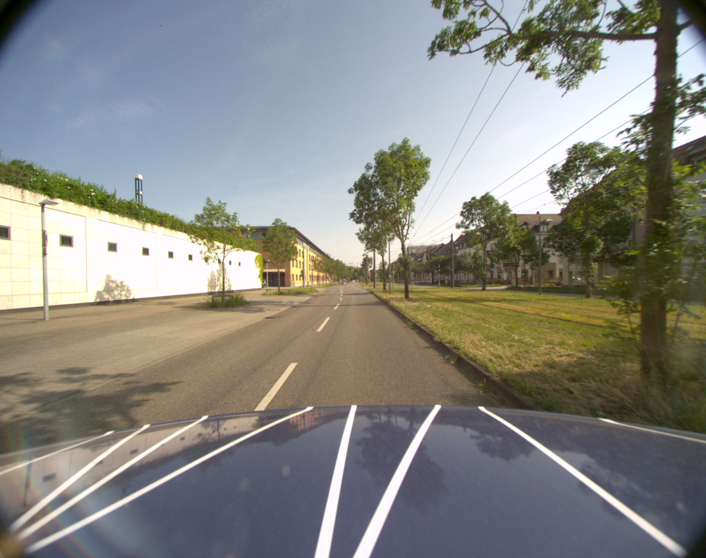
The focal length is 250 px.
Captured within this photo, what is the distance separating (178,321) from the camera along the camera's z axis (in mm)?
10309

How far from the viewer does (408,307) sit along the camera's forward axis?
12.1 meters

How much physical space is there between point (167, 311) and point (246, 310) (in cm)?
397

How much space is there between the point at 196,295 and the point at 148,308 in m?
9.44

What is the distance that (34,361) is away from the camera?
5410 mm

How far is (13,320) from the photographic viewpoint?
394 inches

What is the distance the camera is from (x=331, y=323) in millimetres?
9954

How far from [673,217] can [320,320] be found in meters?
9.70

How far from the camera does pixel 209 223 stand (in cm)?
1458

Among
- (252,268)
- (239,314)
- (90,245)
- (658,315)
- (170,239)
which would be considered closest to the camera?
(658,315)

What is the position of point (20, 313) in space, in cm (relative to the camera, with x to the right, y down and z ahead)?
(-1498, 140, 1111)

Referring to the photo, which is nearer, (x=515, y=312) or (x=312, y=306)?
(x=515, y=312)

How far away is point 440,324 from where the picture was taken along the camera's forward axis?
25.7ft

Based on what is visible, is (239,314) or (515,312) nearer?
(515,312)

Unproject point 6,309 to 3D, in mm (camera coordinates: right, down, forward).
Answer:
(-14991, 1172, 10681)

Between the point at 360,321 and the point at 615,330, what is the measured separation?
296 inches

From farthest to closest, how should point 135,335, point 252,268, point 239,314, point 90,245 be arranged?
point 252,268 → point 90,245 → point 239,314 → point 135,335

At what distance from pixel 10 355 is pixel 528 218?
2941 inches

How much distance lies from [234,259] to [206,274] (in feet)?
19.1

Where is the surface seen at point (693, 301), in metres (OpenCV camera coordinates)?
(2.96, 0.17, 2.17)

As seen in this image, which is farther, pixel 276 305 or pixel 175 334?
pixel 276 305

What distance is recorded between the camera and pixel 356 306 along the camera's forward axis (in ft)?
50.3

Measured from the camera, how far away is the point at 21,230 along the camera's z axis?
11210mm
